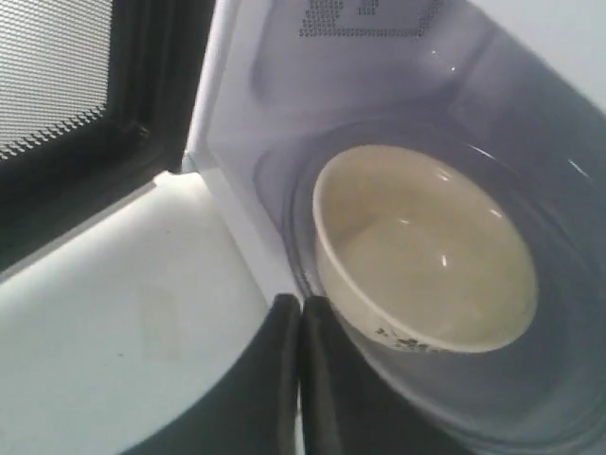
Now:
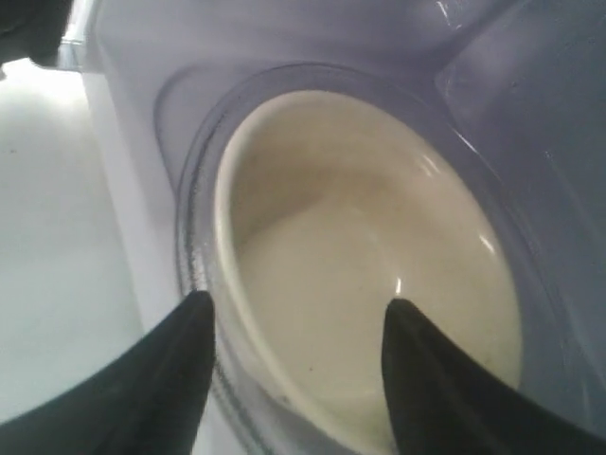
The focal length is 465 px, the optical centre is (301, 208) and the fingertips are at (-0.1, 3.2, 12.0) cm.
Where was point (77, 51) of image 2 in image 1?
[193, 159]
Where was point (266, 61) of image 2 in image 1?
[318, 132]
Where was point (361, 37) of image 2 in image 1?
[381, 95]
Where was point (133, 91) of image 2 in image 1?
[238, 174]
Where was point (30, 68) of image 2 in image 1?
[169, 177]
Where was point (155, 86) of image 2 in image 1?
[250, 168]
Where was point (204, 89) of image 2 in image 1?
[280, 162]
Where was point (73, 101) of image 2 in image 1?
[195, 191]
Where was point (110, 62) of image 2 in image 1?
[220, 159]
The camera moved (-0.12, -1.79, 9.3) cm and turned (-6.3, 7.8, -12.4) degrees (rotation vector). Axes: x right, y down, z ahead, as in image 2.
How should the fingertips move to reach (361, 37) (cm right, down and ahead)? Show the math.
In image 1: (381, 95)
Lens distortion: small
Corrected for the turn = (381, 95) rotated by (6.3, -7.8, 12.4) degrees = (347, 56)
Parallax in y = 56 - 37 = 19 px
Pixels from centre = 56 - 208 = -152 px
Depth = (focal length * move down - pixels from centre * move ahead) / parallax = (465 * (-1.79) - (-152) * 9.3) / 19 = (-832.35 - (-1413.6)) / 19 = 581.25 / 19 = 30.6 cm
Right of the camera ≈ 3.8 cm
Down from the camera ≈ -11.1 cm
Offset = (right, down, depth) - fingertips = (3.8, -11.1, 30.6) - (-0.1, 3.2, 12.0) = (3.9, -14.3, 18.6) cm
Would the fingertips close on that exact spot? no
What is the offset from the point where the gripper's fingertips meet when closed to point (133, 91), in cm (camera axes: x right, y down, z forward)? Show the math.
In image 1: (238, 174)
Lens distortion: small
Corrected for the turn = (238, 174) rotated by (6.3, -7.8, 12.4) degrees = (186, 100)
Parallax in x = 186 - 133 = 53 px
Pixels from centre = 186 - 301 = -115 px
Depth = (focal length * move right - pixels from centre * move ahead) / parallax = (465 * (-0.12) - (-115) * 9.3) / 53 = (-55.8 - (-1069.5)) / 53 = 1013.7 / 53 = 19.1 cm
Right of the camera = (x - centre x) * depth / focal length = (133 - 301) * 19.1 / 465 = -6.9 cm
Down from the camera = (y - centre y) * depth / focal length = (91 - 208) * 19.1 / 465 = -4.8 cm
Offset = (right, down, depth) - fingertips = (-6.9, -4.8, 19.1) - (-0.1, 3.2, 12.0) = (-6.8, -8.0, 7.1) cm
Would the fingertips close on that exact spot? no
